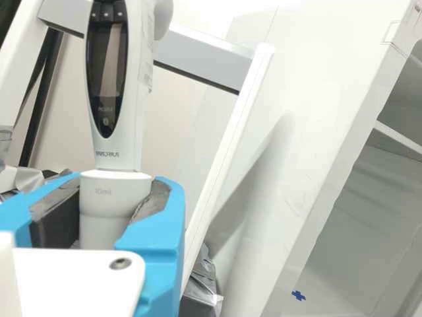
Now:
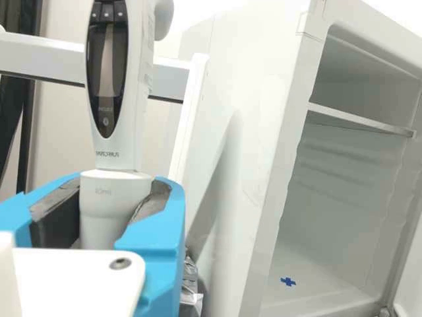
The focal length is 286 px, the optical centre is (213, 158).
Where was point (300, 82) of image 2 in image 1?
[374, 95]
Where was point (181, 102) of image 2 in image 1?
[237, 92]
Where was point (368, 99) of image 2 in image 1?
[412, 124]
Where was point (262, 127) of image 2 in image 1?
[320, 135]
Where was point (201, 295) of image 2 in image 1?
[221, 297]
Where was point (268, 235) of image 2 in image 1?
[304, 249]
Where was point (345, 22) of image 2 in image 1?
out of view
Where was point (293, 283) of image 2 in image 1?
[303, 298]
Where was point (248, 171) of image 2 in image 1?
[293, 178]
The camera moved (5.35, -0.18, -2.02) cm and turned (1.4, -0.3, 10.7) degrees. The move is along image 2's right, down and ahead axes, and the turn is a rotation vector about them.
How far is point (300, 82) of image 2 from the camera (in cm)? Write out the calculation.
In image 1: (374, 95)
Lens distortion: small
With the camera's turn undone = (374, 95) rotated by (-1.4, 0.3, -10.7) degrees = (361, 73)
Disparity in x = 361 - 300 = 61 px
Pixels from centre = 361 - 213 = 148 px
Depth = (focal length · move right - pixels from centre · move ahead) / disparity = (286 · 5.35 - 148 · (-2.02)) / 61 = (1530.1 - (-298.96)) / 61 = 1829.06 / 61 = 30.0 cm
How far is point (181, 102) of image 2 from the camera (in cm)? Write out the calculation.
In image 1: (237, 92)
Lens distortion: small
With the camera's turn undone = (237, 92) rotated by (-1.4, 0.3, -10.7) degrees = (226, 96)
Disparity in x = 226 - 181 = 45 px
Pixels from centre = 226 - 213 = 13 px
Depth = (focal length · move right - pixels from centre · move ahead) / disparity = (286 · 5.35 - 13 · (-2.02)) / 45 = (1530.1 - (-26.26)) / 45 = 1556.36 / 45 = 34.6 cm
